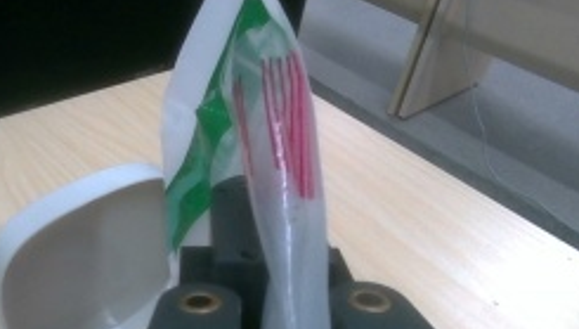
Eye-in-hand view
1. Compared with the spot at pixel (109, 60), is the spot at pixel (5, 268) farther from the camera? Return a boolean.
false
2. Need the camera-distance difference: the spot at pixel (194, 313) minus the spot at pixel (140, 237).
I'd say -105 mm.
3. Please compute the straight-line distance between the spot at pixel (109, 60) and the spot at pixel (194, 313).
I'd say 740 mm.
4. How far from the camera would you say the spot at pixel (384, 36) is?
2410 mm or so.
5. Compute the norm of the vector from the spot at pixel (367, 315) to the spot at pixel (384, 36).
Close to 2442 mm.
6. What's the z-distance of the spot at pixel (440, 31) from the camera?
Roughly 1718 mm from the viewpoint.
